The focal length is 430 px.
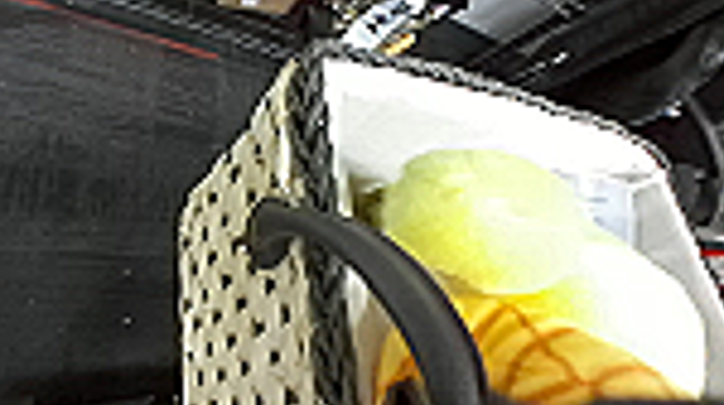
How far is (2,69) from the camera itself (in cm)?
73.6

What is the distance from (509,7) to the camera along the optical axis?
1367 mm

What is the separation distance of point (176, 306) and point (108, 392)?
0.180 metres

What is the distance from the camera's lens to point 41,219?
2.369ft

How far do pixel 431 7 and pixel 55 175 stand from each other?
2.459 ft

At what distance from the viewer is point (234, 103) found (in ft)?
3.279

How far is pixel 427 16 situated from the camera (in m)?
0.834

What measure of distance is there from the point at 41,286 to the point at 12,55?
0.415 meters

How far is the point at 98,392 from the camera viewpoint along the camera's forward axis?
715 millimetres

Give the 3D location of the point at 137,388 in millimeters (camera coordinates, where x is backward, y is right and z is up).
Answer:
(-751, -403, -334)

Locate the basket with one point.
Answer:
(238, 296)

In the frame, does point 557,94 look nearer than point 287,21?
No

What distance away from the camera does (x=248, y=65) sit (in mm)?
1047

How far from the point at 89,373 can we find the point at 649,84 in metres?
1.265

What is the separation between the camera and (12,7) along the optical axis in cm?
76.6

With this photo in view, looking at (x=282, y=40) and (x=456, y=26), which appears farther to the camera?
(x=456, y=26)

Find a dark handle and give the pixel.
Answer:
(393, 286)

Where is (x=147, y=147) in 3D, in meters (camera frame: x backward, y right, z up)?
(-0.858, -0.433, 0.112)

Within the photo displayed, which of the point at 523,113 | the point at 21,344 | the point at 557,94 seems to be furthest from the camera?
the point at 557,94

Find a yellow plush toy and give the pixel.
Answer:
(489, 219)
